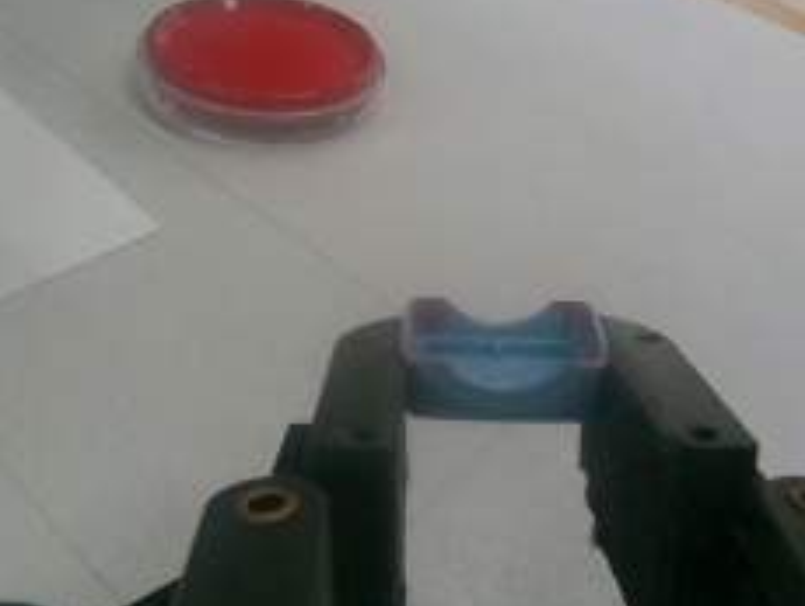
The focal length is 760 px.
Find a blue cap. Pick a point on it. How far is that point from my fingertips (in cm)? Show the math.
Where the fingertips would meet: at (489, 383), depth ~ 11.2 cm
Blue cap: at (502, 362), depth ~ 8.4 cm
Forward = object depth - fingertip depth = 8.4 - 11.2 = -2.8 cm
Right of the fingertips ~ -0.1 cm
Down from the fingertips ~ -0.4 cm
Straight-line distance = sqrt(forward**2 + right**2 + down**2) = sqrt((-2.8)**2 + (-0.1)**2 + (-0.4)**2) = 2.8 cm
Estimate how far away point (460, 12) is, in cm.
32.5
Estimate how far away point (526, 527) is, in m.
0.156
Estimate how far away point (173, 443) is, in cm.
15.6
